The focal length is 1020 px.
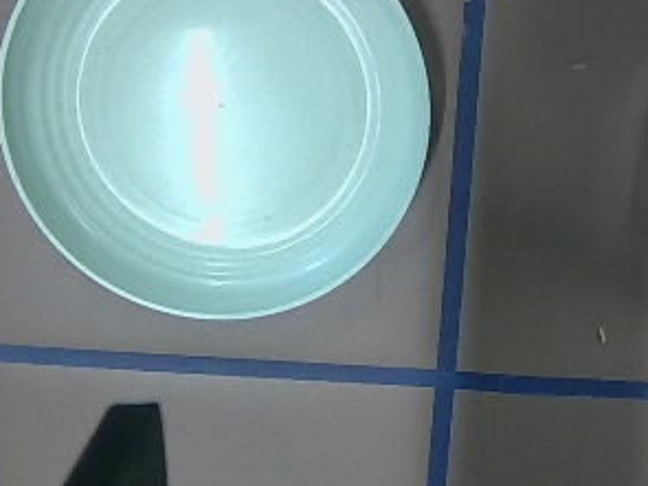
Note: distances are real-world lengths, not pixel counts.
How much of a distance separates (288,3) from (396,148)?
3.38 inches

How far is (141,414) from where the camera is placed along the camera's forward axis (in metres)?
0.142

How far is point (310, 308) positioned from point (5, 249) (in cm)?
15.5

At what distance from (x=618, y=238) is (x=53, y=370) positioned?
0.292 meters

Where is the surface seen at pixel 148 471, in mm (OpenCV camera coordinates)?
(-23, 30, 139)

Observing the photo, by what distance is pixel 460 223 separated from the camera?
1.630 feet

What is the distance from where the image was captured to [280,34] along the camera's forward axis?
0.480 m

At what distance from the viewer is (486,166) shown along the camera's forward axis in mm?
489

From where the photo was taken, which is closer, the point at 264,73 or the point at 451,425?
the point at 264,73

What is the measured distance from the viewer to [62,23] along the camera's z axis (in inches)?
19.05

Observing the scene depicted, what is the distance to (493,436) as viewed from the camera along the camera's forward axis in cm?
52.3

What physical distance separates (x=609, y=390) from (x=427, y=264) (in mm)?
113

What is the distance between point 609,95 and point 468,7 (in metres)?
0.079

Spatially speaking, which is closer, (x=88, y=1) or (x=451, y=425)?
(x=88, y=1)

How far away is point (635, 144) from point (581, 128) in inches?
1.09

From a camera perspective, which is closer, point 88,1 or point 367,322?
point 88,1

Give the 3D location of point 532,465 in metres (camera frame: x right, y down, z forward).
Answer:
(0.107, 0.114, 0.525)

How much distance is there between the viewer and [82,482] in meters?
0.126

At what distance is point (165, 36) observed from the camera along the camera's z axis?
0.485m

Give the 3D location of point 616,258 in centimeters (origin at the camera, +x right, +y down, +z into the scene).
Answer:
(14.4, 0.8, 49.4)

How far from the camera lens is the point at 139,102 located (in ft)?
1.618
